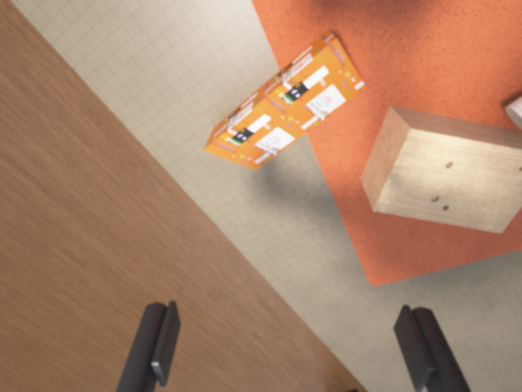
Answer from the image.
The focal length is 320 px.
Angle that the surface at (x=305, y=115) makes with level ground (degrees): 40
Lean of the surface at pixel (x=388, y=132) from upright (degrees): 0
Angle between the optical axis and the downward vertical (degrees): 33
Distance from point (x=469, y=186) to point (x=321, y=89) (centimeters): 16.4
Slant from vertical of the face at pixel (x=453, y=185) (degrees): 90
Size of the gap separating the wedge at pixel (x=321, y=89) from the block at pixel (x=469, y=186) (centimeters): 3.1
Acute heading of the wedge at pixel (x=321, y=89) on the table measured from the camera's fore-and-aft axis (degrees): 45
